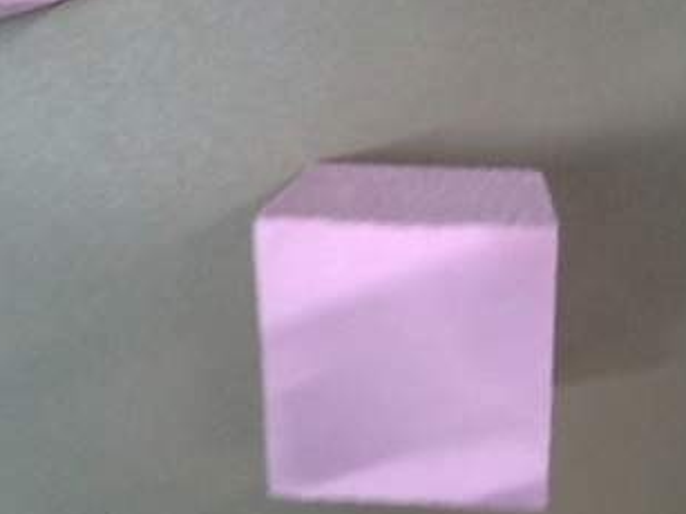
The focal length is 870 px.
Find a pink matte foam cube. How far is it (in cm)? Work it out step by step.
Location: (405, 275)
Opposite edges: (263, 331), (553, 340)
Apparent span = √((553 - 263)² + (340 - 331)²) = 290 px
Real span ≈ 5.9 cm
Depth = focal length × real span / apparent span = 870 × 5.9 / 290 = 17.7 cm
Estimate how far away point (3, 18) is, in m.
0.222
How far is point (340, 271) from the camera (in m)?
0.172
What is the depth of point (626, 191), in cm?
22.3
